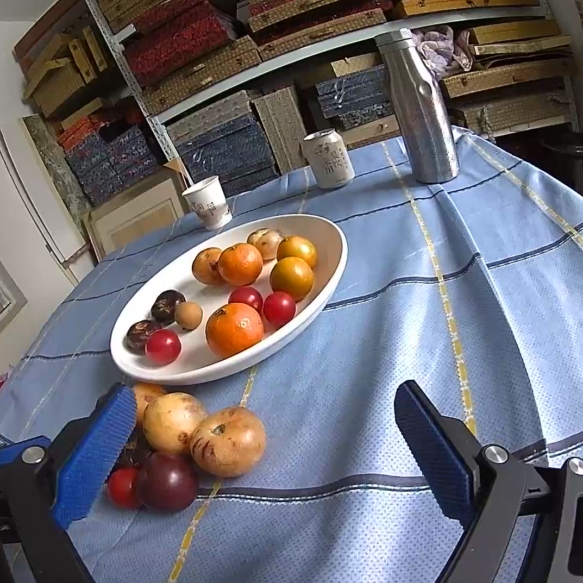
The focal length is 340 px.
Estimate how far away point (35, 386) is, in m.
0.39
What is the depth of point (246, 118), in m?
1.27
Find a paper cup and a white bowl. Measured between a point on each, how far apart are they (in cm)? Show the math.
Paper cup: pixel (205, 197), depth: about 55.8 cm
White bowl: pixel (326, 242), depth: about 32.4 cm
Gap across the image: about 20.1 cm
Depth gap = 55.8 - 32.4 = 23.4 cm
Distance = sqrt(gap across the image^2 + depth gap^2) = sqrt(20.1^2 + 23.4^2) = 30.8 cm
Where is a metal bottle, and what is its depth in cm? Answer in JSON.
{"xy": [417, 99], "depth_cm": 33.5}
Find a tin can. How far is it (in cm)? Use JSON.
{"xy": [323, 148], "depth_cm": 47.4}
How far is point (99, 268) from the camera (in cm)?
71.9
